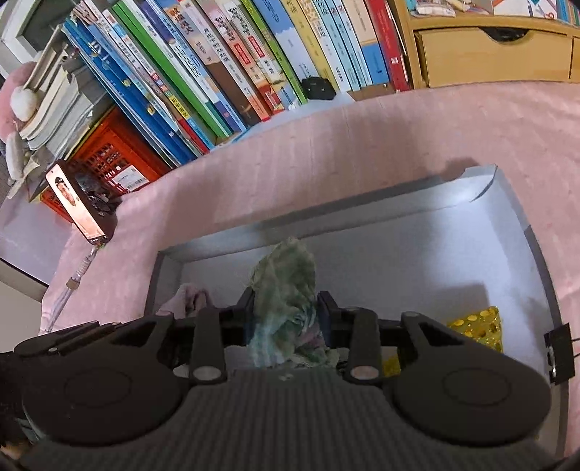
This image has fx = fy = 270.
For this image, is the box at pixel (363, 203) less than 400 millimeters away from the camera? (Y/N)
Y
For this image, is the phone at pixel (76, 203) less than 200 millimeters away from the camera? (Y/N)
N
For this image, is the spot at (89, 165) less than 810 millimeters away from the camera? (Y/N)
Y
